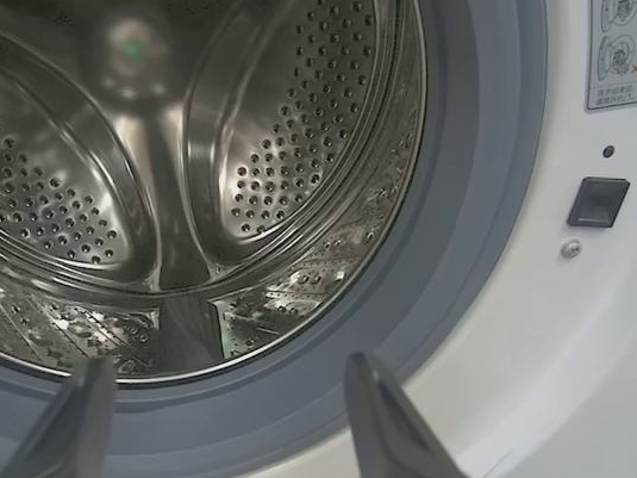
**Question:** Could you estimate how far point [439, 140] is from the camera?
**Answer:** 10.5 in.

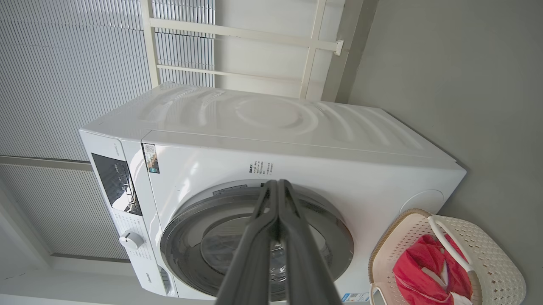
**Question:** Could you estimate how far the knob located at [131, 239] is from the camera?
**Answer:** 21.2 in.

